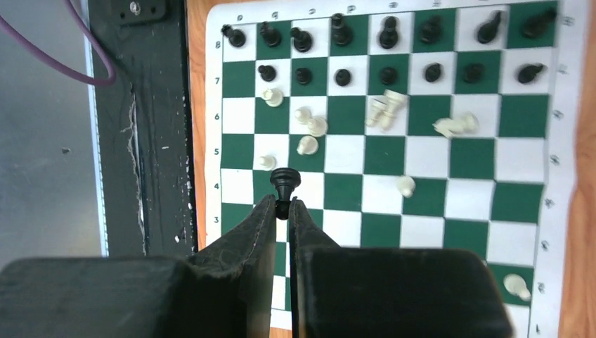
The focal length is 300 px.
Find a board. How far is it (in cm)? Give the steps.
Location: (487, 207)
Endpoints: (205, 165), (574, 168)
Apparent size = √((574 − 205)² + (168 − 165)²) = 369 px
Real size ≈ 33.6 cm
Depth = focal length × real size / apparent size = 300 × 33.6 / 369 = 27.3 cm
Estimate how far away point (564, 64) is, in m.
0.242
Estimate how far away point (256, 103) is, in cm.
30.9
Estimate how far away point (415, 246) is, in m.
0.281
